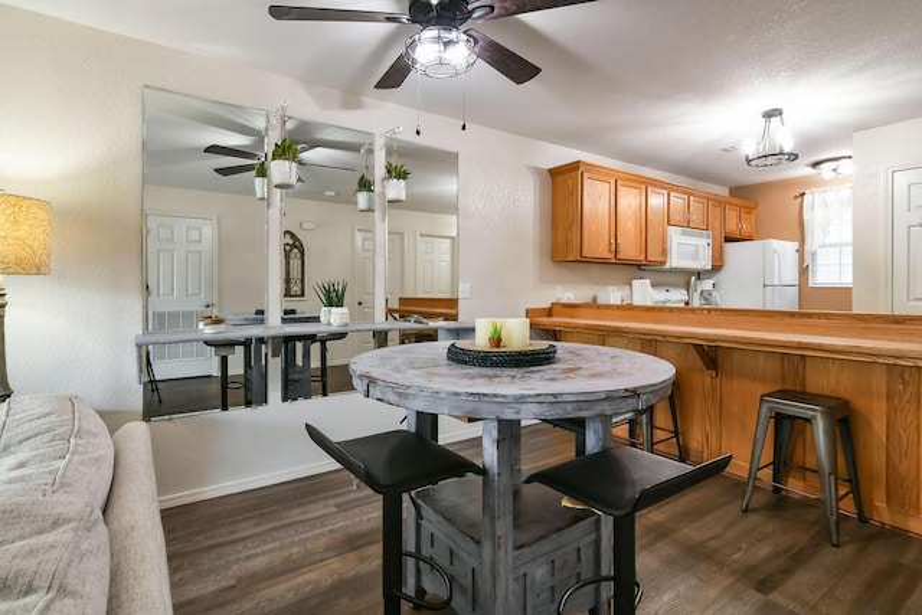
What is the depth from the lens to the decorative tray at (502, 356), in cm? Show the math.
Edges: (446, 353), (557, 354)
Real size across the line of sight ≈ 35.0 cm
Apparent size = √((557 - 446)² + (354 - 353)²) = 111 px
Focal length ≈ 470 px
Distance from the camera = focal length × real size / apparent size = 470 × 35.0 / 111 = 148.2 cm
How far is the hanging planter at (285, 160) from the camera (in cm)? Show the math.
Edges: (285, 137), (282, 189)
Real size across the line of sight ≈ 30.4 cm
Apparent size = √((285 - 282)² + (189 - 137)²) = 52 px
Distance from the camera = focal length × real size / apparent size = 470 × 30.4 / 52 = 274.8 cm
